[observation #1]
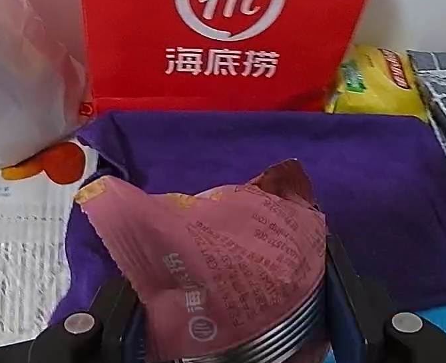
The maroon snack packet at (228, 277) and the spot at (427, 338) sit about 0.045m from each other.
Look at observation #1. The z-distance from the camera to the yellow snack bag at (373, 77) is 0.426m.
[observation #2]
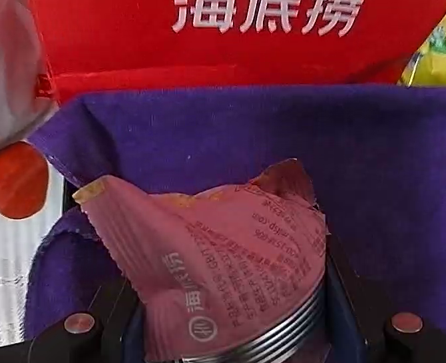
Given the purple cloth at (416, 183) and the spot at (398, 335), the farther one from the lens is the purple cloth at (416, 183).
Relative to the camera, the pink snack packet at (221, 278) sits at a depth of 0.089m.
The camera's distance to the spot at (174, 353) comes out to 0.084m.
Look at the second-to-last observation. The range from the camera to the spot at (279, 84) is 0.362m.
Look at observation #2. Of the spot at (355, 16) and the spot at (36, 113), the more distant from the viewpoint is the spot at (36, 113).
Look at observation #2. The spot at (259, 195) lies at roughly 0.115m from the camera.
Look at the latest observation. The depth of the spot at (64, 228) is 0.167m.
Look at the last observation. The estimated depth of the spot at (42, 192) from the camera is 0.220m.
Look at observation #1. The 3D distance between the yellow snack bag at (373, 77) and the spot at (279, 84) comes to 0.136m.
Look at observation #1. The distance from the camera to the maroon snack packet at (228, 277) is 0.092m.
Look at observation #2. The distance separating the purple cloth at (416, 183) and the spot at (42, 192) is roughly 0.234m.
